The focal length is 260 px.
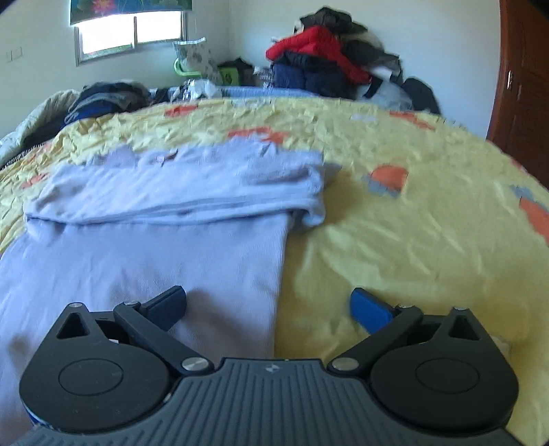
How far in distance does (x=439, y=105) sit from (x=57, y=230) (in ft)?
7.133

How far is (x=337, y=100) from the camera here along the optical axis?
64.8 centimetres

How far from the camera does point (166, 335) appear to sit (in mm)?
67

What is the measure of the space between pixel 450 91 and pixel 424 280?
2018 mm

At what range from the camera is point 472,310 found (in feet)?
0.416

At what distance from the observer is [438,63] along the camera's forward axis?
4.206ft

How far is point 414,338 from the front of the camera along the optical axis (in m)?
0.077

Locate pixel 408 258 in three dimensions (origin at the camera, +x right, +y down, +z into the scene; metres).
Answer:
(0.103, 0.022, 0.170)

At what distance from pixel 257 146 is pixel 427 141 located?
0.336m

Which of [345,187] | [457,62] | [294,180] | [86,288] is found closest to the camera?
[86,288]

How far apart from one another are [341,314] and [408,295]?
4.9cm

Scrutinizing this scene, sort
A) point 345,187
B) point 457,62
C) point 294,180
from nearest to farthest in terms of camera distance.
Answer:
1. point 294,180
2. point 345,187
3. point 457,62

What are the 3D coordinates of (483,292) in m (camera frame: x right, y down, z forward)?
(0.159, 0.047, 0.137)

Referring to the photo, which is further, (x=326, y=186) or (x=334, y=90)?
(x=334, y=90)

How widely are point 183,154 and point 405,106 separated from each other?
1548 mm

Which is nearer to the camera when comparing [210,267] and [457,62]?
[210,267]

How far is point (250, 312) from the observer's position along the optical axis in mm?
133

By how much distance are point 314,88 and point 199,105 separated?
97.6 cm

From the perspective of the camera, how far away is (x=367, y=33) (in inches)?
54.51

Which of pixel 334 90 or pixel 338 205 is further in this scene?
pixel 334 90

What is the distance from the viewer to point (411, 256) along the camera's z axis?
0.561 ft

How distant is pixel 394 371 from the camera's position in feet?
0.163

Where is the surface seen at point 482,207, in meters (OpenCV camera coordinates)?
(0.254, -0.026, 0.227)
